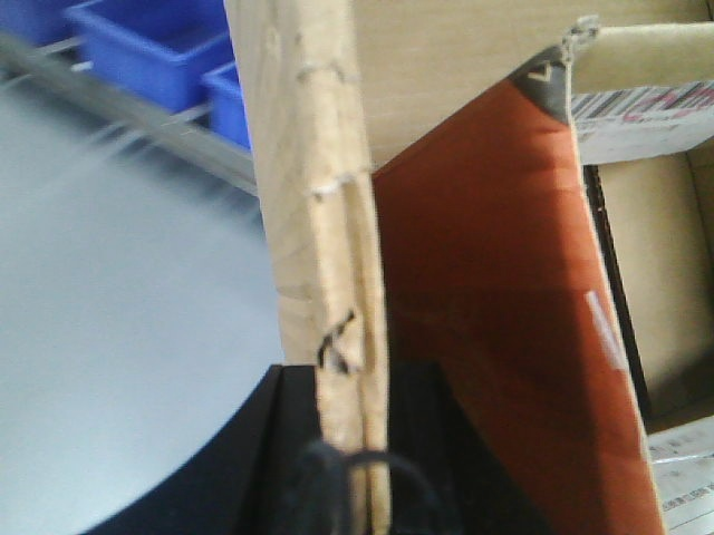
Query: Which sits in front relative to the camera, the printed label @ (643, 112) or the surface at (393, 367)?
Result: the surface at (393, 367)
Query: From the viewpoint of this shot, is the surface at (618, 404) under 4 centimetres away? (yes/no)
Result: no
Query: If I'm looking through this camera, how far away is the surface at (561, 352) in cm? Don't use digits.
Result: twelve centimetres
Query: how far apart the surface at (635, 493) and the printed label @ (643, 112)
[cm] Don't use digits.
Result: eleven centimetres
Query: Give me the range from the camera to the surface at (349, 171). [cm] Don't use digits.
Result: eight centimetres
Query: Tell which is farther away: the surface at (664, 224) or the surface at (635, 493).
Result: the surface at (664, 224)
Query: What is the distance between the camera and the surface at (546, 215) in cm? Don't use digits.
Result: eleven centimetres
